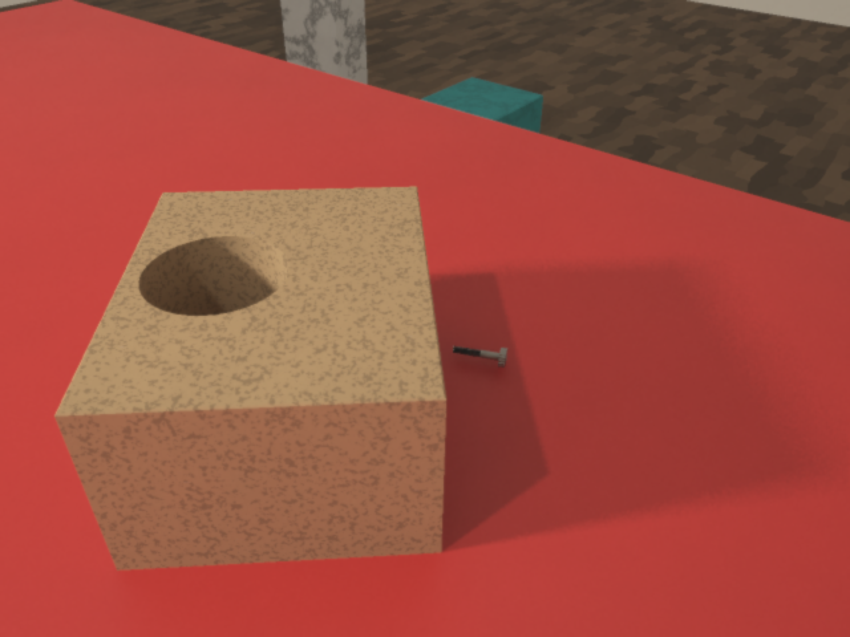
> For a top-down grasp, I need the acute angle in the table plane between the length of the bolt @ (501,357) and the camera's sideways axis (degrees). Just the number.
15
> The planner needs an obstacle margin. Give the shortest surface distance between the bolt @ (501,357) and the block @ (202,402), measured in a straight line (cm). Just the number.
1.2
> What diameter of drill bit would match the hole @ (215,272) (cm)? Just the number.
4.2
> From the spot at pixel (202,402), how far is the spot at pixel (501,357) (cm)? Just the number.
12.5
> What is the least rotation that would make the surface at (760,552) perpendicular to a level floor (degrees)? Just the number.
90
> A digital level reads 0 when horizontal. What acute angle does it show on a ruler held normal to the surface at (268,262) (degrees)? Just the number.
0
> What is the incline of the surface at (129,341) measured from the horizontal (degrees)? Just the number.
0
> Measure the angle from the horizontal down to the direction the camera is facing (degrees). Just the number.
36
